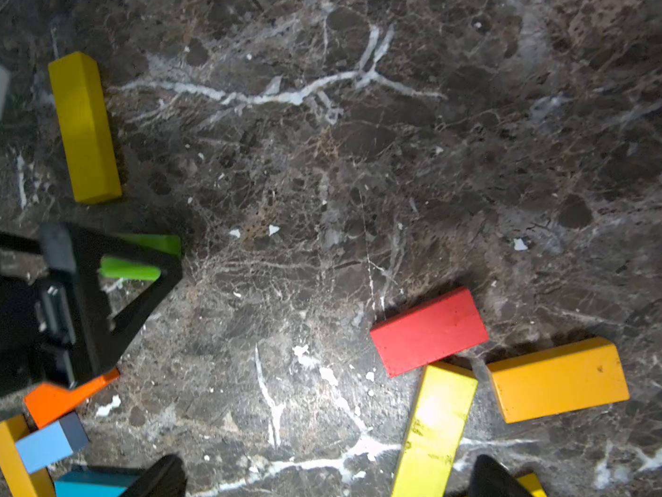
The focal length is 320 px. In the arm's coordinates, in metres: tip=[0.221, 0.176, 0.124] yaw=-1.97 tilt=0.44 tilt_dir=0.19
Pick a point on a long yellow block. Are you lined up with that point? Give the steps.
Long yellow block: pixel (75, 83)
Going straight down, the gripper lands at: (371, 348)
Gap right in the image: about -0.202 m
Gap up in the image: about 0.165 m
Image right, in the arm's axes = (cos(yaw), sin(yaw)) = (cos(-1.97), sin(-1.97)) = (-0.389, -0.921)
Image up, in the arm's axes = (-sin(yaw), cos(yaw)) = (0.921, -0.389)
Move = gap right * image right + gap up * image up = -0.202 * (-0.389, -0.921) + 0.165 * (0.921, -0.389) = (0.231, 0.122) m
Goal = tip + move = (0.221, 0.176) + (0.231, 0.122) = (0.452, 0.298) m
Distance to move = sqrt(0.231^2 + 0.122^2) = 0.261 m
Lined up (within 0.02 m)? 0.261 >= 0.02, so no
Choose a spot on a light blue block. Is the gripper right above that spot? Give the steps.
Light blue block: pixel (60, 440)
Going straight down, the gripper lands at: (371, 348)
Gap right in the image: about -0.254 m
Gap up in the image: about -0.088 m
Image right, in the arm's axes = (cos(yaw), sin(yaw)) = (cos(-1.97), sin(-1.97)) = (-0.389, -0.921)
Image up, in the arm's axes = (-sin(yaw), cos(yaw)) = (0.921, -0.389)
Move = gap right * image right + gap up * image up = -0.254 * (-0.389, -0.921) + (-0.088) * (0.921, -0.389) = (0.018, 0.268) m
Goal = tip + move = (0.221, 0.176) + (0.018, 0.268) = (0.239, 0.444) m
Distance to move = sqrt(0.018^2 + 0.268^2) = 0.269 m
Lined up (within 0.02 m)? 0.269 >= 0.02, so no
